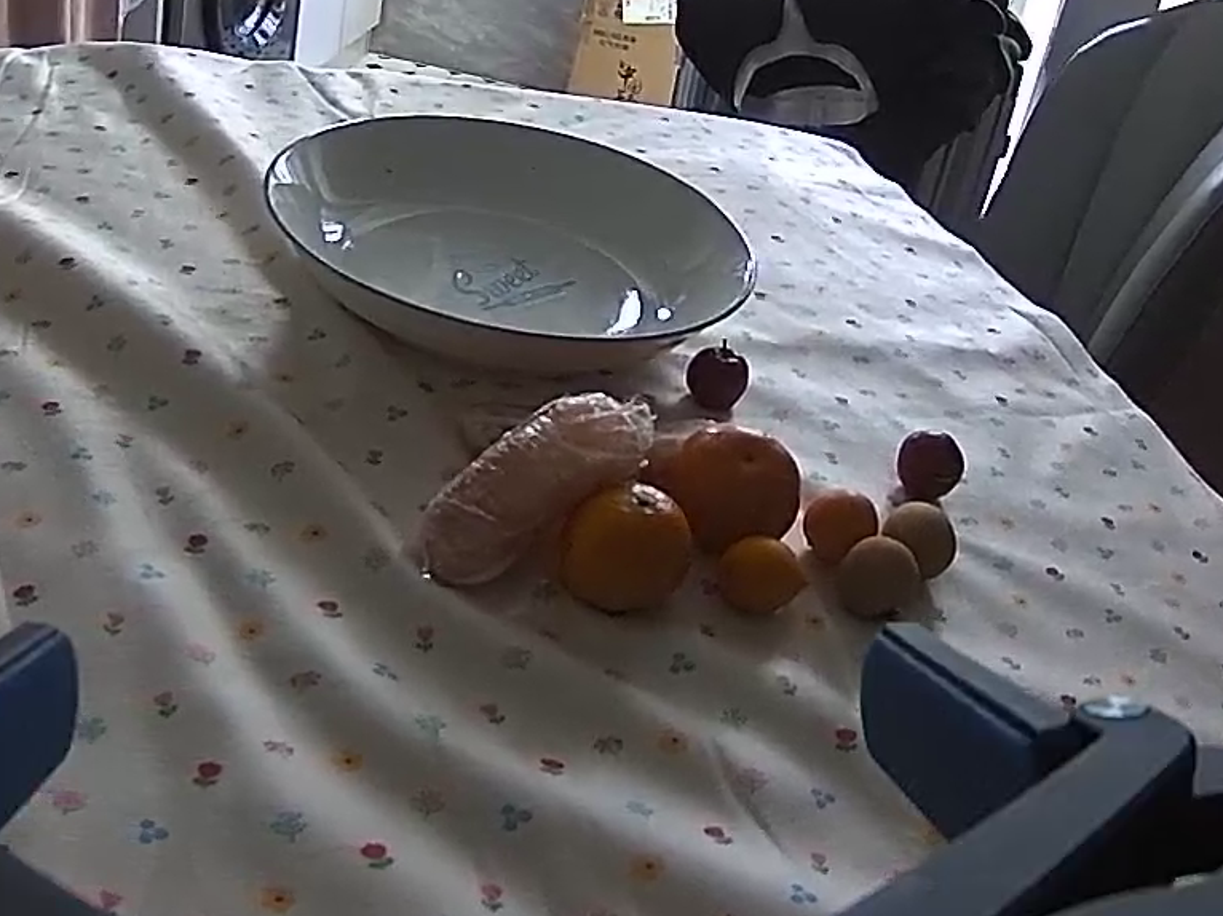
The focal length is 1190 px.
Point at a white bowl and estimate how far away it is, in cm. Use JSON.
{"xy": [511, 248], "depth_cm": 53.0}
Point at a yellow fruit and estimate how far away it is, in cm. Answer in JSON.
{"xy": [760, 572], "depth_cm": 34.8}
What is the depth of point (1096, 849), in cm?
7.1
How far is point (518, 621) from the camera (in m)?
0.34
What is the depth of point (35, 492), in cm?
34.4
